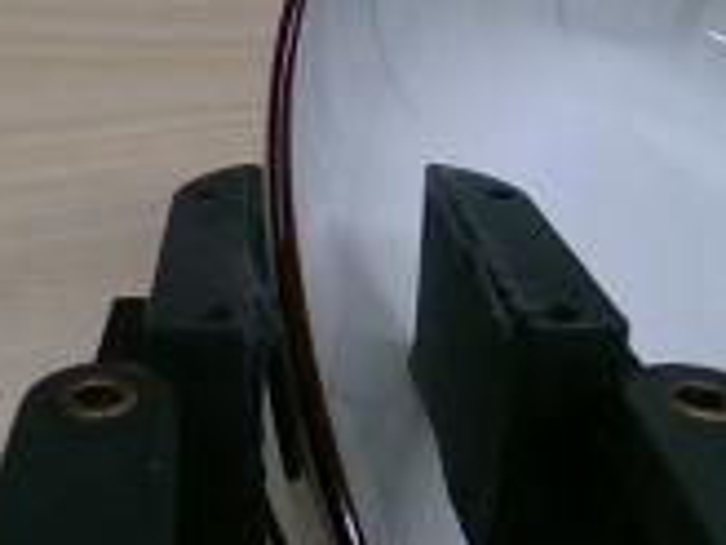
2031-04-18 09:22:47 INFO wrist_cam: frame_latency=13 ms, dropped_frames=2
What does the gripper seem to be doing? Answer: It seems to be lining up its jaws on either side of the dish's rim, either to grasp it or to let it go.
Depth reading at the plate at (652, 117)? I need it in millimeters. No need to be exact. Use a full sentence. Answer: As far as I can tell, the plate at (652, 117) is 199 millimetres from the camera.
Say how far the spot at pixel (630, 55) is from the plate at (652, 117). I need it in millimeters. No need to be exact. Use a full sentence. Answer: A string stretched from the spot at pixel (630, 55) to the plate at (652, 117) would measure 13 millimetres.
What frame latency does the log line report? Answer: The log line reports a frame latency of 13 ms.
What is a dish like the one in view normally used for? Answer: Holding or serving food
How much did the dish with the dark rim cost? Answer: The photo can't show what the dish cost, so I can't tell.
